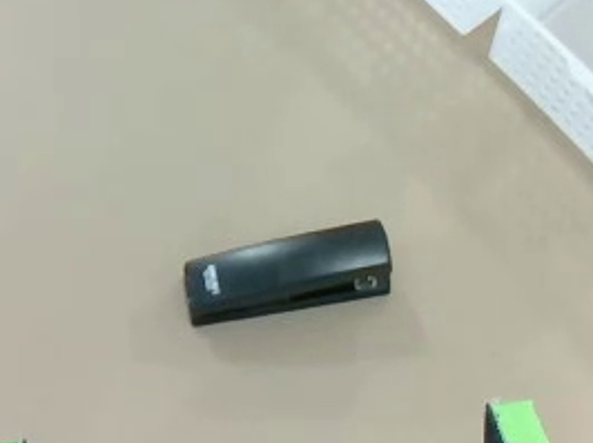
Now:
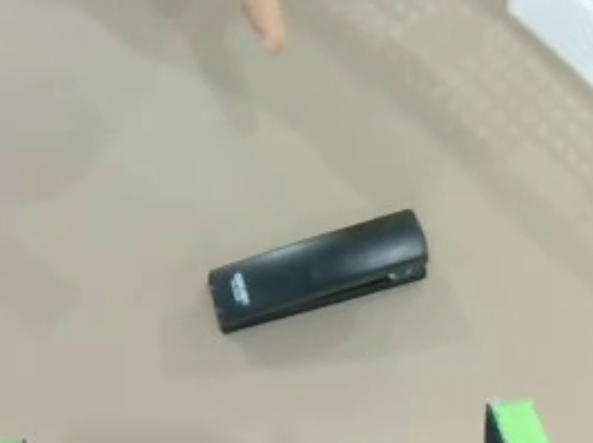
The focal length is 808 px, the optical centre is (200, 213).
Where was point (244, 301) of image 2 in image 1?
[214, 291]
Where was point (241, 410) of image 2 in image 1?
[203, 401]
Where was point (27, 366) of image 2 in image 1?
[4, 340]
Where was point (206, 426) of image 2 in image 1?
[167, 413]
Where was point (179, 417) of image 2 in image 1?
[142, 402]
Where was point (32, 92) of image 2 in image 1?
[38, 91]
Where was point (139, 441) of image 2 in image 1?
[101, 422]
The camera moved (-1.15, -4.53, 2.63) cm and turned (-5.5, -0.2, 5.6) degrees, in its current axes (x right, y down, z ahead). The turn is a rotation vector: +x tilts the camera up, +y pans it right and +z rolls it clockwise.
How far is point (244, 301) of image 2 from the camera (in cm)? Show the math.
Same point in image 1: (214, 291)
Lens distortion: small
With the camera's turn undone = (214, 291) rotated by (5.5, 0.2, -5.6) degrees = (220, 211)
Shift in y = 211 − 301 = -90 px
Pixels from centre = 211 − 213 = -2 px
Depth = (focal length × move down − pixels from centre × move ahead) / shift = (808 × (-4.53) − (-2) × 2.63) / (-90) = (-3660.24 − (-5.26)) / (-90) = -3654.98 / (-90) = 40.6 cm
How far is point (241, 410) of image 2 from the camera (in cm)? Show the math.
Same point in image 1: (203, 401)
Lens distortion: small
With the camera's turn undone = (203, 401) rotated by (5.5, 0.2, -5.6) degrees = (220, 320)
Shift in y = 320 − 410 = -90 px
Pixels from centre = 320 − 213 = 107 px
Depth = (focal length × move down − pixels from centre × move ahead) / shift = (808 × (-4.53) − 107 × 2.63) / (-90) = (-3660.24 − 281.41) / (-90) = -3941.65 / (-90) = 43.8 cm
